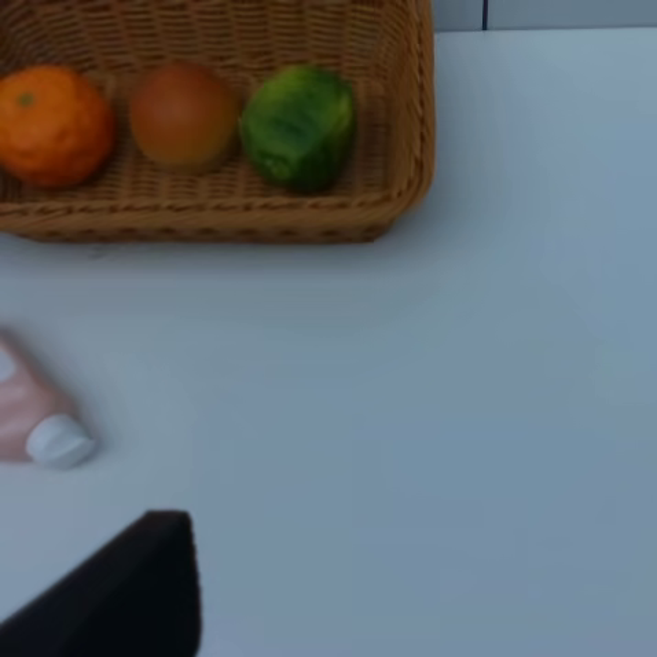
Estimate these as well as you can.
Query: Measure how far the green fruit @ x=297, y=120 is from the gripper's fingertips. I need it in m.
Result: 0.394 metres
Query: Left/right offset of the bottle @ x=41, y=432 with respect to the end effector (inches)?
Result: 8.1 inches to the left
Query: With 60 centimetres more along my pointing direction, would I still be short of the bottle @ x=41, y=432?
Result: no
